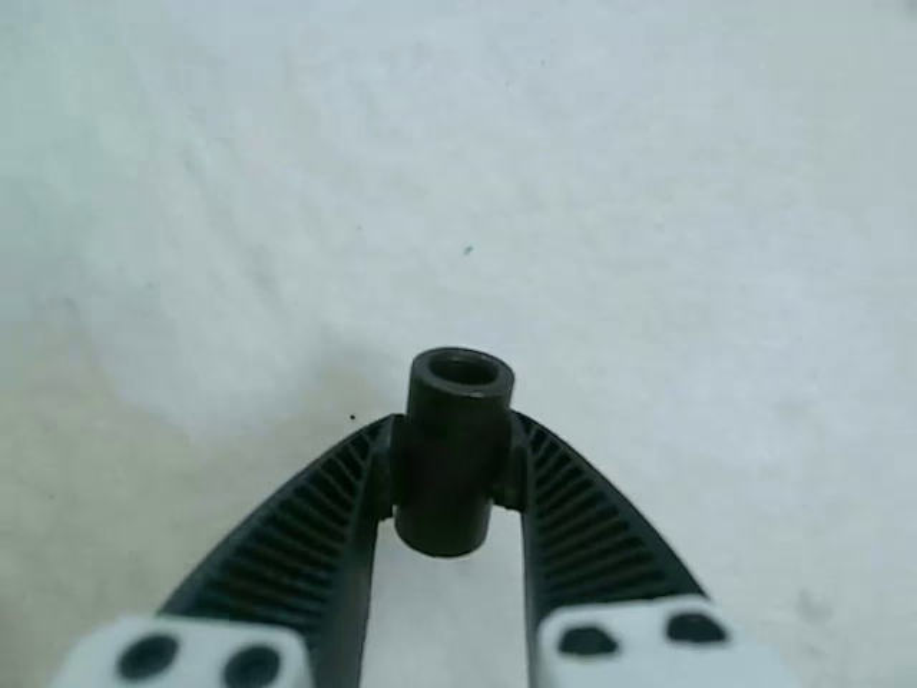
Give me the longest visible dimension of the black sleeve. A rough figure will do. Answer: 4 centimetres
width check, the black sleeve vs 5 centimetres: is it wider Answer: no
